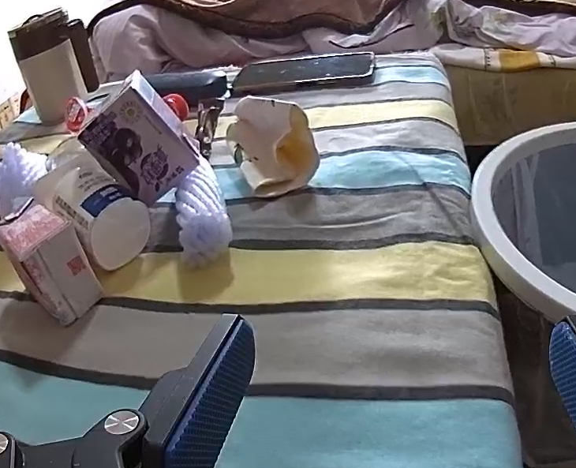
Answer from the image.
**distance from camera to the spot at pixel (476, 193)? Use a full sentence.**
The spot at pixel (476, 193) has a depth from the camera of 28.1 cm.

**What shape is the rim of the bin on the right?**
The rim of the bin is round.

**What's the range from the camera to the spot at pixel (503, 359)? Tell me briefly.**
The depth at the spot at pixel (503, 359) is 19.6 cm.

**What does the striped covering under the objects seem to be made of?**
It seems to be made of fabric.

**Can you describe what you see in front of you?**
I see a striped cloth-covered surface with small cartons, a white container, a crumpled cream-coloured item, a phone-like device and other clutter, with an open bin to the right.

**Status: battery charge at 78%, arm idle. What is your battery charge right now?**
78%

